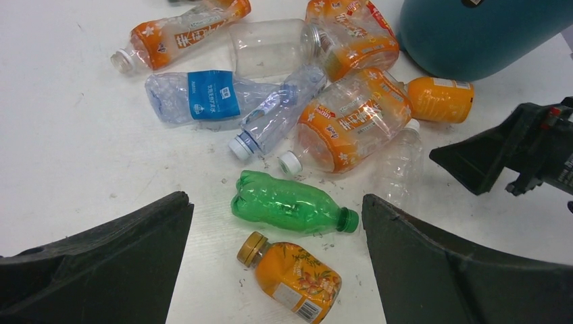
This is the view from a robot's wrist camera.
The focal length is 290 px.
Operator: Scanning the image like a line of English text, which would you come to first, the white-capped orange bottle at (161, 37) or the small orange juice bottle at (297, 279)? Answer in JSON.
Robot: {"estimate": "the white-capped orange bottle"}
Operator: After a horizontal flip of the image, would the white-capped orange bottle at (161, 37) sit on the left side of the green plastic bottle at (285, 204)? Answer in JSON.
Robot: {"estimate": "no"}
